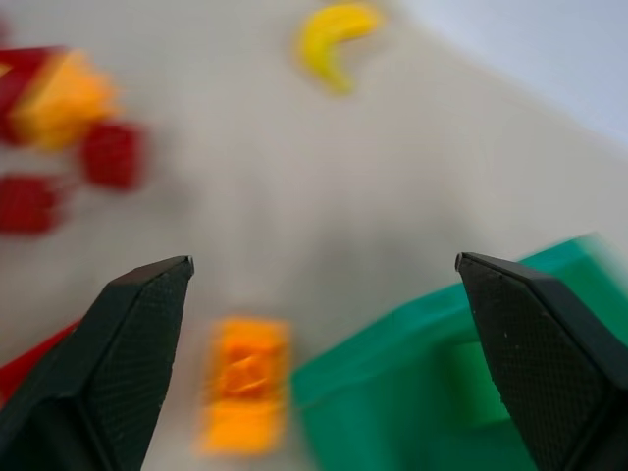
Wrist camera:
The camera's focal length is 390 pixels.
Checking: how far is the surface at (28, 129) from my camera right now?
20.8 cm
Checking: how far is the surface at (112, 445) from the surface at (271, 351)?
11.6 cm
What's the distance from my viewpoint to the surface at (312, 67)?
33.6 cm
